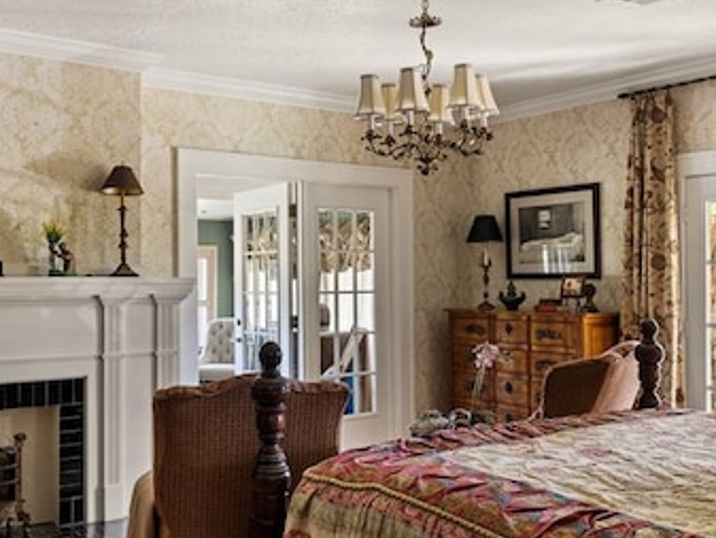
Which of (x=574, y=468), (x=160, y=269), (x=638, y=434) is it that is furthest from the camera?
(x=160, y=269)

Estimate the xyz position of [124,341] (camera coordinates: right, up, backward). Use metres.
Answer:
(-1.32, -0.41, -4.48)

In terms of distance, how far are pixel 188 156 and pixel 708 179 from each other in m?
3.21

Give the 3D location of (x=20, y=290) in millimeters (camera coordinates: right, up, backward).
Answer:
(-1759, -110, -4080)

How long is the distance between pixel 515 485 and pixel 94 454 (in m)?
3.16

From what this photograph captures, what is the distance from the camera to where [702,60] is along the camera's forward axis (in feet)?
16.4

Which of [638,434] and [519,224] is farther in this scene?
[519,224]

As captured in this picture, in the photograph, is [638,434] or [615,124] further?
[615,124]

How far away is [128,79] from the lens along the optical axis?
4689mm

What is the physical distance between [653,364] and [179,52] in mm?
3014

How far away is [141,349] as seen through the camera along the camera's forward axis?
4.55 meters

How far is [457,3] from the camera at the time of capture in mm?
3910

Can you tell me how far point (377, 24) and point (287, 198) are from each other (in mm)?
1850

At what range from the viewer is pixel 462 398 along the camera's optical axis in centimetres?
617

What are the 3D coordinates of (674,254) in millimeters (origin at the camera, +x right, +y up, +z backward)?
(1943, 88, -5189)

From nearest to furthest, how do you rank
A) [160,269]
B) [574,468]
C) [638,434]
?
[574,468]
[638,434]
[160,269]

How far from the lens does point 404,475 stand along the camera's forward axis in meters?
2.00

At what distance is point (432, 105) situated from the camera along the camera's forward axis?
325 centimetres

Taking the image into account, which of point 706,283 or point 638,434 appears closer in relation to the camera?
point 638,434

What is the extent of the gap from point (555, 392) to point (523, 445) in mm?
1381

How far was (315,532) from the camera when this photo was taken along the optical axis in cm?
213

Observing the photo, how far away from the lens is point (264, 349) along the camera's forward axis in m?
2.37

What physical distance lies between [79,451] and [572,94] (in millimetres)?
4003
